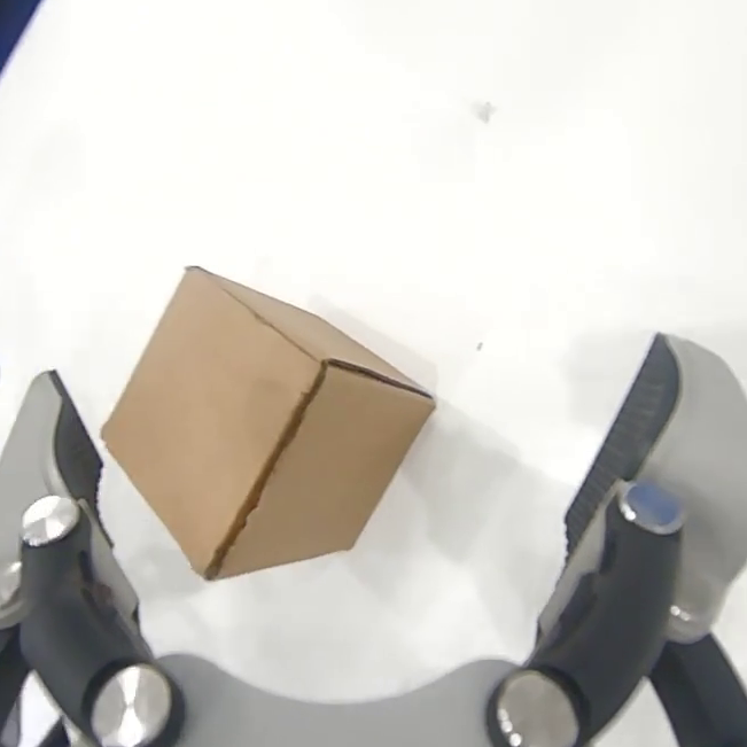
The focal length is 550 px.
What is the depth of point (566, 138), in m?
0.22
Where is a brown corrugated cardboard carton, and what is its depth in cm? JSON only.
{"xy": [261, 430], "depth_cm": 17.0}
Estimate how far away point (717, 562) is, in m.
0.07
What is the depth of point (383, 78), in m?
0.28
